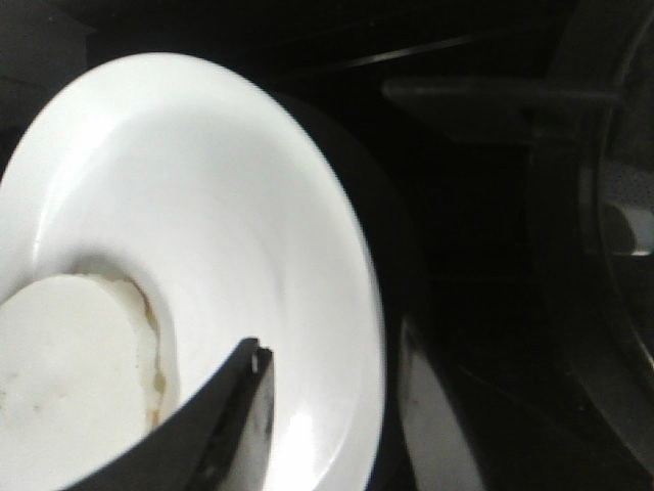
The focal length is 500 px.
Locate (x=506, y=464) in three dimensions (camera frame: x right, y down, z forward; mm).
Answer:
(23, 29, 65)

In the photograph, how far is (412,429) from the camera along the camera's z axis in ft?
0.327

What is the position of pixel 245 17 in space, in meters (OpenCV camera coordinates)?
(-0.029, -0.079, 0.185)

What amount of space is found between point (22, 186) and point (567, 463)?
0.719ft

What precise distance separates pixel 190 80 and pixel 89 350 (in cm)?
11.0

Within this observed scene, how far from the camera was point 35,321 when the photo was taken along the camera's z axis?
0.690 ft

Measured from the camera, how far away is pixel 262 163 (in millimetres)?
164

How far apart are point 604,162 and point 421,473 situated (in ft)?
0.272

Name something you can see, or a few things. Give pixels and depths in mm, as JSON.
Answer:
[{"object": "plate", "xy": [235, 225], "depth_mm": 178}]

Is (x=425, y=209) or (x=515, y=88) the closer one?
(x=515, y=88)

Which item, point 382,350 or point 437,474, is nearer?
point 437,474

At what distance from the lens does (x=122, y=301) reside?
0.630ft

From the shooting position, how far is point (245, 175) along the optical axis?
0.171 meters

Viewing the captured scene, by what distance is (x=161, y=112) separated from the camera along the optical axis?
184 mm

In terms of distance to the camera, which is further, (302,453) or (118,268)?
(118,268)

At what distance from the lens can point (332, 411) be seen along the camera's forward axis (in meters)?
0.154

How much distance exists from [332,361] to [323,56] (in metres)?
0.100

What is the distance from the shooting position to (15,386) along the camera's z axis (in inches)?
8.41
